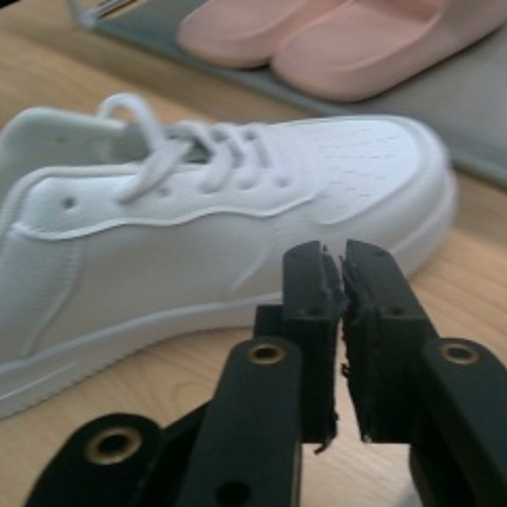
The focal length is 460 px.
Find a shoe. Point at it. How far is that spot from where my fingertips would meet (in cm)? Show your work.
Where the fingertips would meet: at (331, 279), depth ≈ 11.2 cm
Shoe: at (98, 246), depth ≈ 15.4 cm
Ahead = object depth − fingertip depth = 15.4 − 11.2 = 4.2 cm
Right of the fingertips ≈ -7.5 cm
Down from the fingertips ≈ -0.9 cm
Straight-line distance = √(ahead² + right² + down²) = √(4.2² + (-7.5)² + (-0.9)²) = 8.6 cm
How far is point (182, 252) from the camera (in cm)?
17.1
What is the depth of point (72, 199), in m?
0.146
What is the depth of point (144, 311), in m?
0.186
